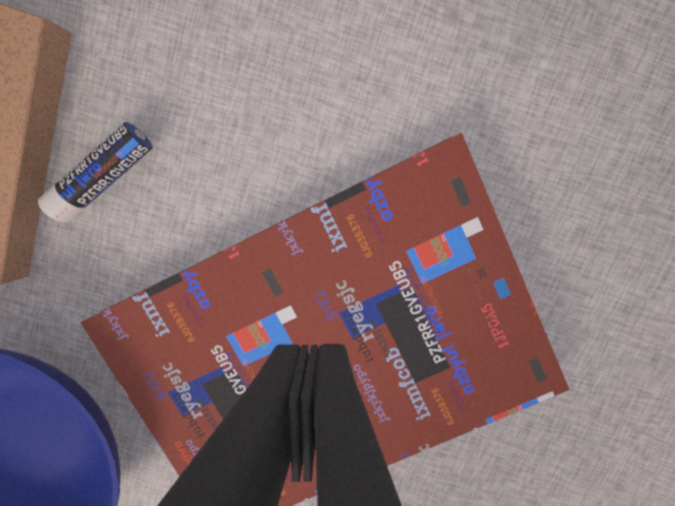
Q1. How much farther off is the bowl seen at (53, 439) than the book seen at (361, 288) in meters?
A1. 0.038 metres

Q2. Tell me the distance between the camera and the battery seen at (95, 173). Report lengths in meters.
A2. 0.203 metres

Q3. I'd like the distance from the camera to the point at (653, 92). Report lengths in meters.
A3. 0.208 metres

Q4. Is the point at (509, 138) less than 0.5 metres from the camera? Yes or no?
A4. yes

